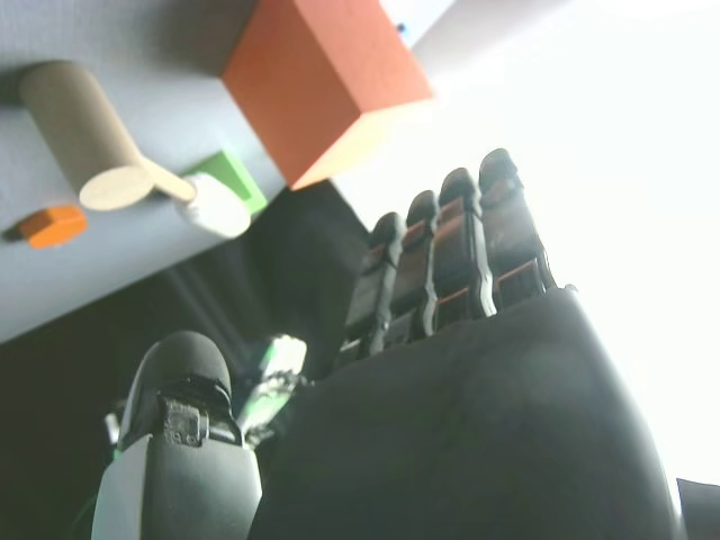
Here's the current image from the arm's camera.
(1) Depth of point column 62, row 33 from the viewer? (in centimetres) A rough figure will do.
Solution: Roughly 18 centimetres.
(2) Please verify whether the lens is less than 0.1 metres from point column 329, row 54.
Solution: no
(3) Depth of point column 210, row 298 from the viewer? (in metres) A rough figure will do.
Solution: It's 0.82 metres away.
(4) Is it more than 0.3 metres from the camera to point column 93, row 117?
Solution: no
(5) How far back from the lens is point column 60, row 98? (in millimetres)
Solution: Around 190 millimetres.
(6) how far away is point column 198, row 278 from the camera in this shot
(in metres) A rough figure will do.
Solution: It's 0.81 metres away.
